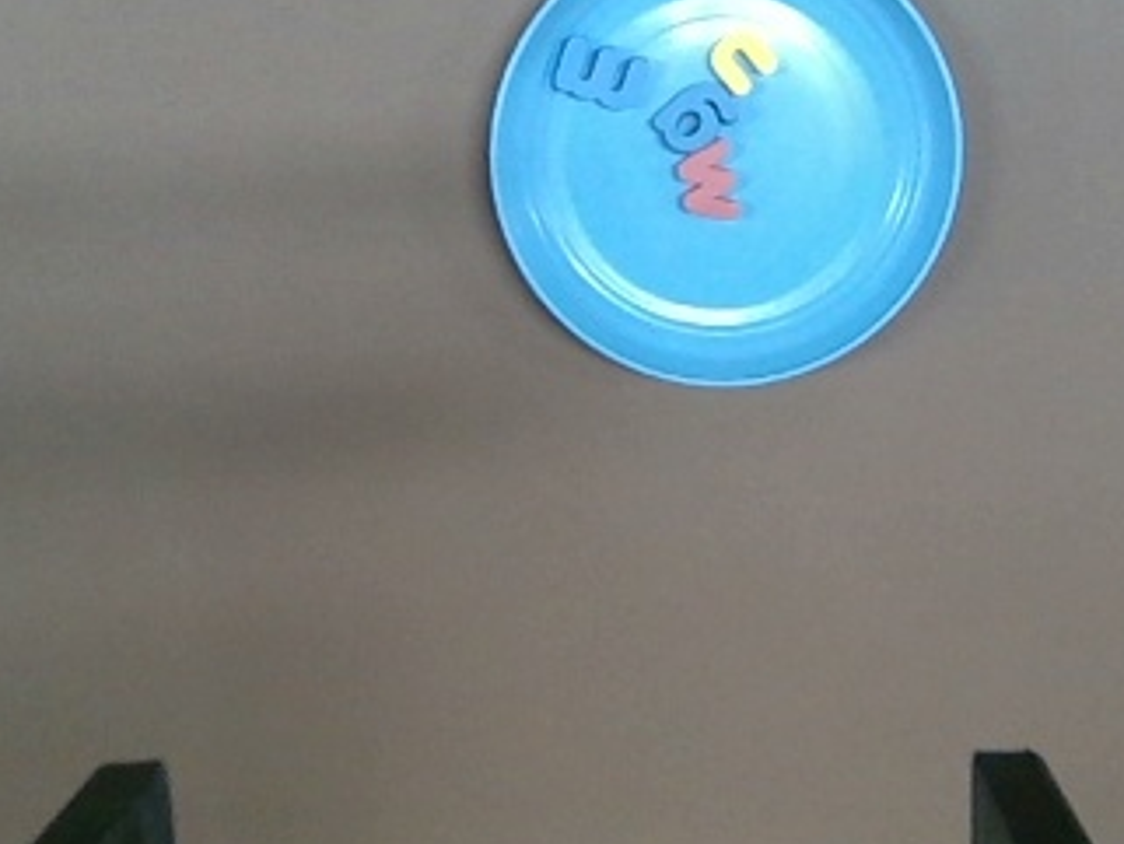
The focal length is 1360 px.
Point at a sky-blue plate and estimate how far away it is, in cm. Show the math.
Location: (723, 152)
Opposite edges: (491, 152), (961, 152)
Span in pixels = 961 - 491 = 470 px
Real span: about 19.7 cm
Depth = focal length * real span / span in pixels = 1360 * 19.7 / 470 = 57.0 cm
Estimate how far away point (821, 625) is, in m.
0.641
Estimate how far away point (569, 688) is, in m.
0.646
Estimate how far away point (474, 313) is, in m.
0.603
